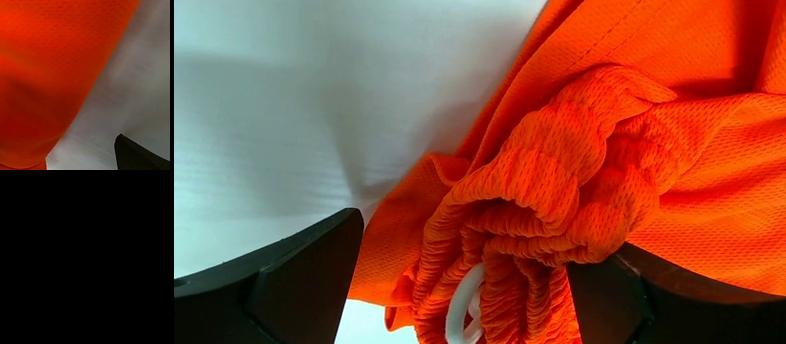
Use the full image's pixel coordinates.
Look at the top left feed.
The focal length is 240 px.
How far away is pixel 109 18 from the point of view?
0.094m

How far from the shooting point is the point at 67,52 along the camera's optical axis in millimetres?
102

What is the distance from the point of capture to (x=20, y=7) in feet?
0.303

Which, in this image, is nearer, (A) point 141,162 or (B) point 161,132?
(A) point 141,162

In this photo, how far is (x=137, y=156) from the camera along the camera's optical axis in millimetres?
109

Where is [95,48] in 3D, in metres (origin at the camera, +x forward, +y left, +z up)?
(0.103, -0.004, 0.015)

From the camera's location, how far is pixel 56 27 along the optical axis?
0.312 feet

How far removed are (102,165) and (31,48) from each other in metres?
0.107

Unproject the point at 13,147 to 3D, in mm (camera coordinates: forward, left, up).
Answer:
(134, 42, -36)

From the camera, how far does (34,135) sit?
0.132m

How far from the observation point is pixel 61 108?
0.124 metres

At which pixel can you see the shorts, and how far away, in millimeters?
(6, 163), 144 millimeters

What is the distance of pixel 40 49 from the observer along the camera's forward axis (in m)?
0.102

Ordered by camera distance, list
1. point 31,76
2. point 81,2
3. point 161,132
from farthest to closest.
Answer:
point 161,132, point 31,76, point 81,2

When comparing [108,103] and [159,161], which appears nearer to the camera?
[159,161]

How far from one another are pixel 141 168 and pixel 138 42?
0.185ft

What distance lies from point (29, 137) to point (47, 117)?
0.017 m

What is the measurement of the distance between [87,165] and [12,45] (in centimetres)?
11.1
